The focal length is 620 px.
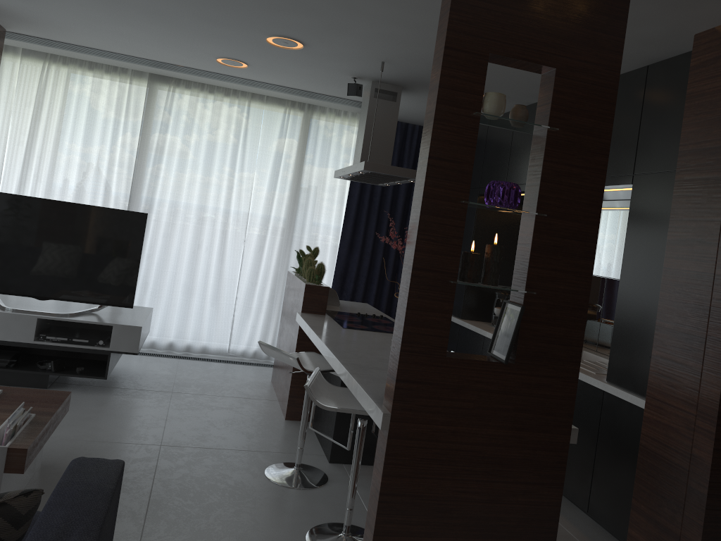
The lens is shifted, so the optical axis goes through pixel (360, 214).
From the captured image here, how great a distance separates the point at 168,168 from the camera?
19.2ft

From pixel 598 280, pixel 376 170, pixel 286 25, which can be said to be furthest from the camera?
pixel 598 280

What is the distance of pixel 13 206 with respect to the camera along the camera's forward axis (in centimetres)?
435

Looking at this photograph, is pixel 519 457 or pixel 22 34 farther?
pixel 22 34

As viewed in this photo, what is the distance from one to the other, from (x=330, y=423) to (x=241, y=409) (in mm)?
947

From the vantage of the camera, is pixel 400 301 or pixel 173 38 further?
pixel 173 38

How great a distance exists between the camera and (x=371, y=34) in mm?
3702

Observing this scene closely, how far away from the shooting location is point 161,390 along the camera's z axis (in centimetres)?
463

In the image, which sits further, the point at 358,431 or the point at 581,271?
the point at 358,431

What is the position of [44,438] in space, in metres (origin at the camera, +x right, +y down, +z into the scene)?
(-1.39, 0.98, 2.73)

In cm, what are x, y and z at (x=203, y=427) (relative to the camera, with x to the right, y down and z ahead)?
(-100, 136, 398)

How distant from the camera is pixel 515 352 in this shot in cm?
232

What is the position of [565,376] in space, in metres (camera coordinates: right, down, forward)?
(0.78, 0.61, 2.36)

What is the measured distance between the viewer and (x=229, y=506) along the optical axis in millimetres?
2959

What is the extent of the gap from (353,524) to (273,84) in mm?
3675

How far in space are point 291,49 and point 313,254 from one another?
63.2 inches

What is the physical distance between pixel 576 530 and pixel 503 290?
247 cm

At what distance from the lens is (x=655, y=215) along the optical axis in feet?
10.7

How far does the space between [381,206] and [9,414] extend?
4086 millimetres

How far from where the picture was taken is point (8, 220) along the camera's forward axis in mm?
4338

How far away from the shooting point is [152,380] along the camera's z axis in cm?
487

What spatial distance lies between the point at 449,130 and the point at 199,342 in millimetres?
4390

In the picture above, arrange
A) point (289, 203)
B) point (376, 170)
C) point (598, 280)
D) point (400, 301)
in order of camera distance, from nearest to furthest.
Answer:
point (400, 301) < point (376, 170) < point (598, 280) < point (289, 203)
